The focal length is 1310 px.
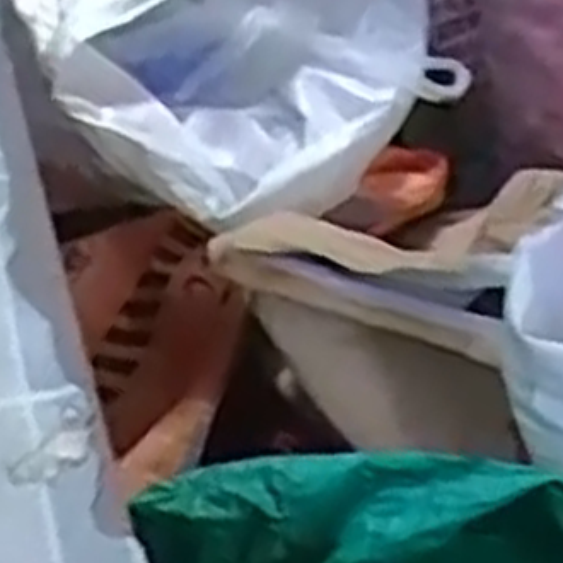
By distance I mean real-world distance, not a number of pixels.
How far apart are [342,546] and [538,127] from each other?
56.7 centimetres

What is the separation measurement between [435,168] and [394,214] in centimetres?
5.9

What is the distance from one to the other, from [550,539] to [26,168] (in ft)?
1.504

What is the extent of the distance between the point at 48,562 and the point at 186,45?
72.8cm

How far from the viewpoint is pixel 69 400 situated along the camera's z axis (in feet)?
1.698

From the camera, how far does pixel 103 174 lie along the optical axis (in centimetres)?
112.5

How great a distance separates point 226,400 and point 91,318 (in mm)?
152

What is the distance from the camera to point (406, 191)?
115.3 centimetres

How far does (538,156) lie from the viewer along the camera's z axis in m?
1.285

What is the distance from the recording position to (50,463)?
19.68 inches

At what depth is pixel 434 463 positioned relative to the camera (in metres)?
0.821

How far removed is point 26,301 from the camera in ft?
1.819

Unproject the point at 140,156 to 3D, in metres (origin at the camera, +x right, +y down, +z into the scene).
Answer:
(-0.110, -0.098, 1.017)

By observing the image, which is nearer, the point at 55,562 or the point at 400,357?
the point at 55,562

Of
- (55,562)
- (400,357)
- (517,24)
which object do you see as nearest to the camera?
(55,562)

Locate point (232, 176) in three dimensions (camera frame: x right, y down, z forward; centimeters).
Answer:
(-4.1, -8.7, 108.3)

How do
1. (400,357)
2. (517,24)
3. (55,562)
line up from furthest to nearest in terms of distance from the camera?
(517,24)
(400,357)
(55,562)

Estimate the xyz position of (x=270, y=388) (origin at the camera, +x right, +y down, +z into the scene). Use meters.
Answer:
(-0.009, 0.087, 1.073)

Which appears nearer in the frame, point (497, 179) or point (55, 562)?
point (55, 562)

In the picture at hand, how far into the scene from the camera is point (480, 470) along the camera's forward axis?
81.2cm

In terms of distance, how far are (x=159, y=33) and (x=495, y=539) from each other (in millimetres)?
511

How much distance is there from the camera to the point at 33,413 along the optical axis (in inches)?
20.28
